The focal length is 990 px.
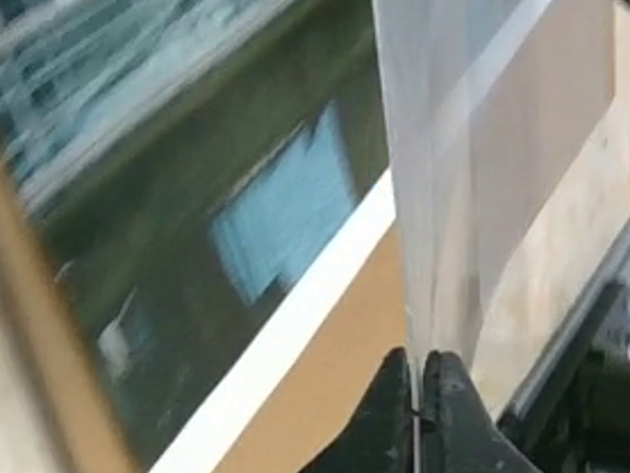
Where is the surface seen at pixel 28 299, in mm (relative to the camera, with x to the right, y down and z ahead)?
(-47, 10, 169)

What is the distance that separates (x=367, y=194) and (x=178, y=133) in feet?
0.279

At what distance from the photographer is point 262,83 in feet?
0.723

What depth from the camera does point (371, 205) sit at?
274mm

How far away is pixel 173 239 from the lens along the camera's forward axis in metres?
0.200

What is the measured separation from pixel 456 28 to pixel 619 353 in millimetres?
303

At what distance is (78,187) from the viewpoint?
0.176 meters

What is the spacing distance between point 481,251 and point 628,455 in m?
0.170

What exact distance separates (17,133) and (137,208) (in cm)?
3.3

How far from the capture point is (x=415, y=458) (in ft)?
0.338

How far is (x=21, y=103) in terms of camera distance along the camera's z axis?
0.162m

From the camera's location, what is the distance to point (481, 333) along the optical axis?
37.3 cm

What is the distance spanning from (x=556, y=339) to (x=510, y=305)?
8.0 centimetres

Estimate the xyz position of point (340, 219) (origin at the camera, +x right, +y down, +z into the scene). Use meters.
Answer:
(0.007, -0.004, 0.258)

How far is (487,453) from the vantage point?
0.328 ft

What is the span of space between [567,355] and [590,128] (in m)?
0.113

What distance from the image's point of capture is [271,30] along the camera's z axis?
222mm

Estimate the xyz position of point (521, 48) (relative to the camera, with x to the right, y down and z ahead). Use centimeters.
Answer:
(7.9, -7.1, 36.9)

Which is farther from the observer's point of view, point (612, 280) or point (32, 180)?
point (612, 280)
